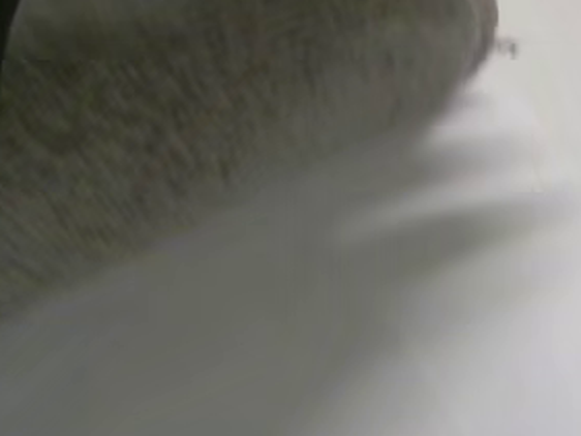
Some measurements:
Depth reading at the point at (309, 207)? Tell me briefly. It's about 21.1 centimetres away.
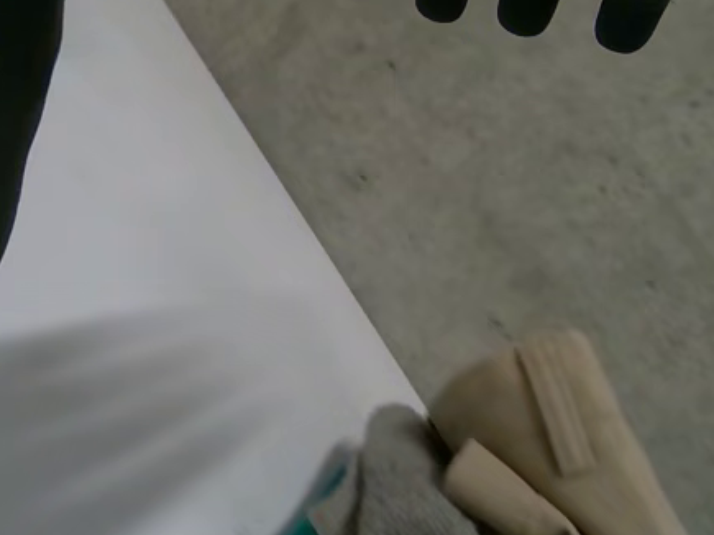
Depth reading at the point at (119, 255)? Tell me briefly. It's about 34.5 centimetres away.
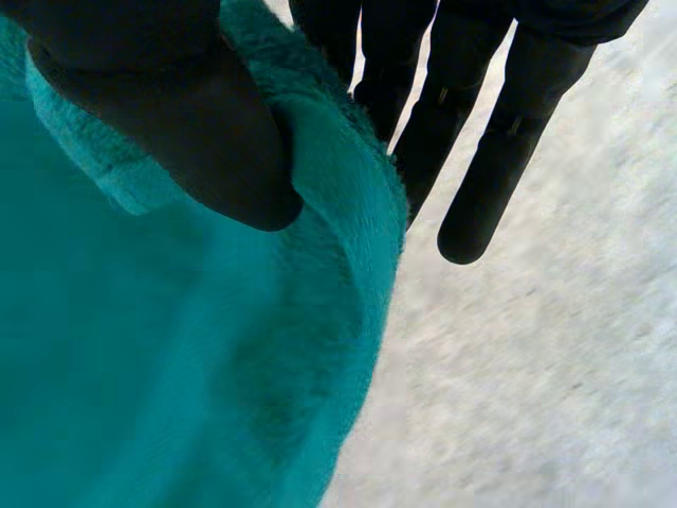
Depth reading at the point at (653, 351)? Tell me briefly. It's about 53.2 centimetres away.
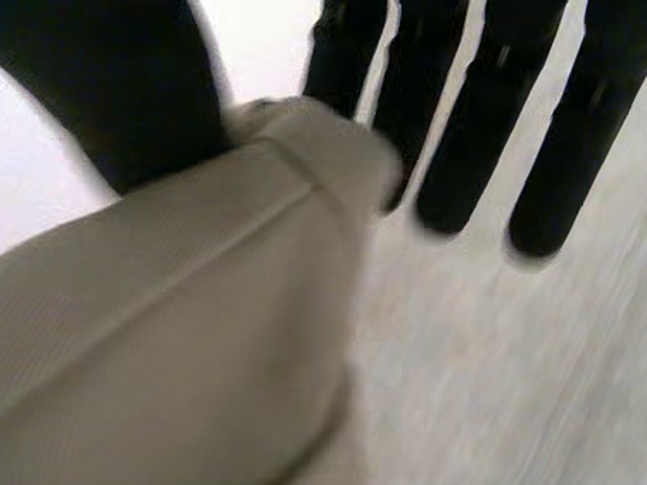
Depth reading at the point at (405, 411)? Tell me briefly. It's about 66.5 centimetres away.
